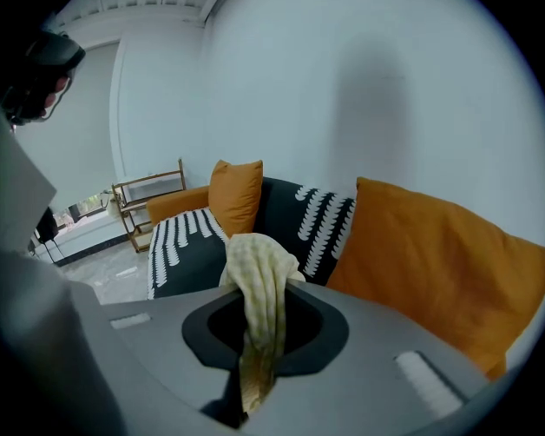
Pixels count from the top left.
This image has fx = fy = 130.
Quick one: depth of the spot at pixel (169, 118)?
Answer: 37.4 inches
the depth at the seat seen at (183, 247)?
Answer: 21.3 inches
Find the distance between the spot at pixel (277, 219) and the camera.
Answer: 21.6 inches
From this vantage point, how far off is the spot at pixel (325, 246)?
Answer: 16.0 inches
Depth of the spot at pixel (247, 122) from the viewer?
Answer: 24.9 inches
